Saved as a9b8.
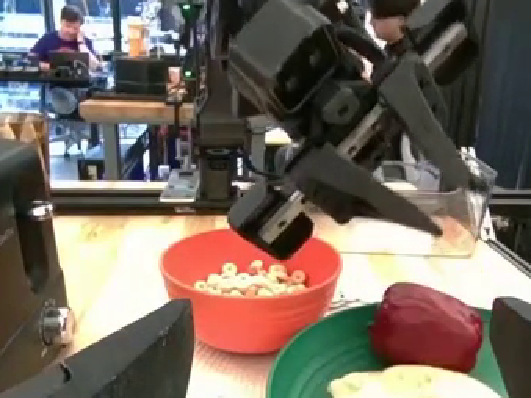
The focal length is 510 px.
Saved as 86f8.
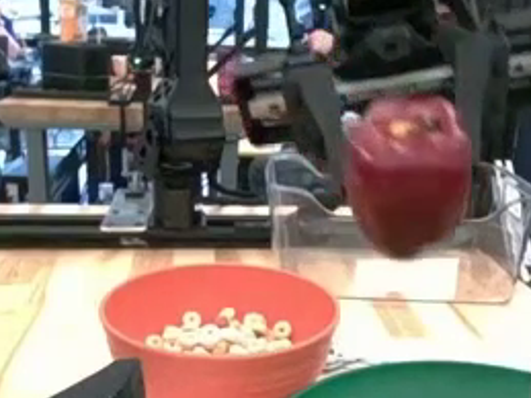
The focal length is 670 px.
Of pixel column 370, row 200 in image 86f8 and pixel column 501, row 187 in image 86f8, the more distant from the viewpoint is pixel column 501, row 187 in image 86f8.
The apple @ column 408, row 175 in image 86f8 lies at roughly 0.28 m from the camera.
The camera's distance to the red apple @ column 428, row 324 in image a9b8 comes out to 0.34 m.
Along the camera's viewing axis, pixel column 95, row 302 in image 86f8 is 0.59 m out.
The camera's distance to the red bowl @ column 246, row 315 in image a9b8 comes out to 0.36 m.
